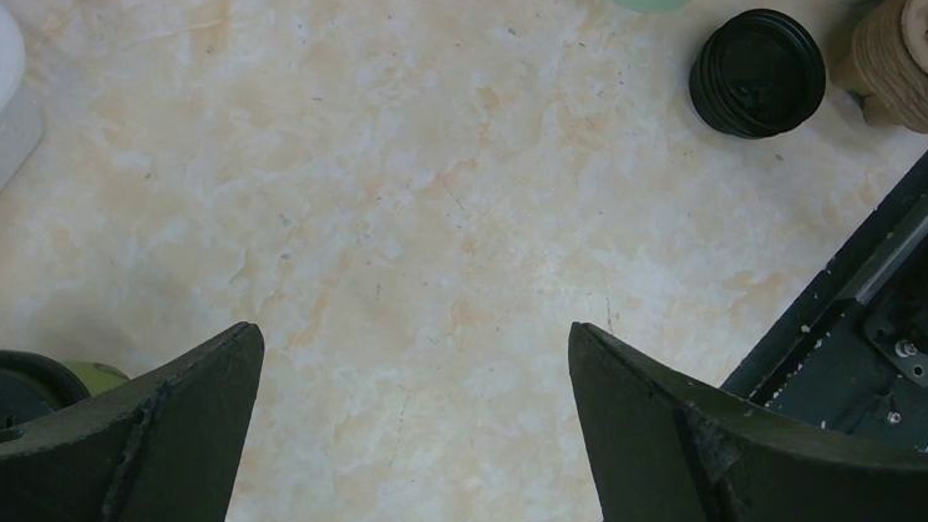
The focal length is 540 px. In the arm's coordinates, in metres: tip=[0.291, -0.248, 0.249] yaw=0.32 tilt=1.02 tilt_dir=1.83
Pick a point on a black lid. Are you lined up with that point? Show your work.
Black lid: at (759, 71)
Going straight down, the gripper lands at: (384, 345)
Gap right in the picture ≈ 0.281 m
Gap up in the picture ≈ 0.205 m
Picture right, in the arm's axes = (cos(yaw), sin(yaw)) = (cos(0.32), sin(0.32)) = (0.949, 0.315)
Picture up, in the arm's axes = (-sin(yaw), cos(yaw)) = (-0.315, 0.949)
Move = gap right × picture right + gap up × picture up = 0.281 × (0.949, 0.315) + 0.205 × (-0.315, 0.949) = (0.202, 0.283) m
Target = tip + move = (0.291, -0.248) + (0.202, 0.283) = (0.493, 0.035) m
Length of the move = √(0.202² + 0.283²) = 0.348 m
Lined up (within 0.02 m)? 0.348 ≥ 0.02, so no
